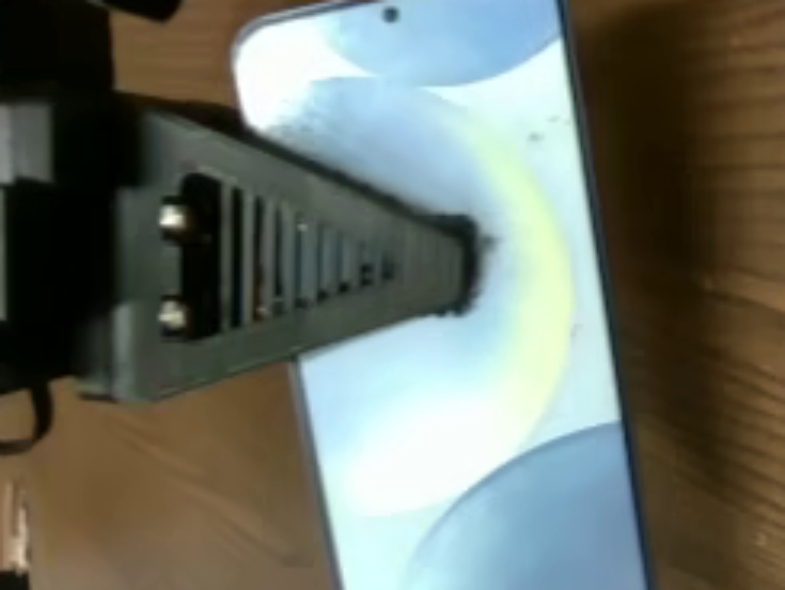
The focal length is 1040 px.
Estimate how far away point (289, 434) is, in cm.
45.4
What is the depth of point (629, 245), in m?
0.28
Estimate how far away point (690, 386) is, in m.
0.27
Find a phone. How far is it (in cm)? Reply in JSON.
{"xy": [408, 84], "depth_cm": 22.7}
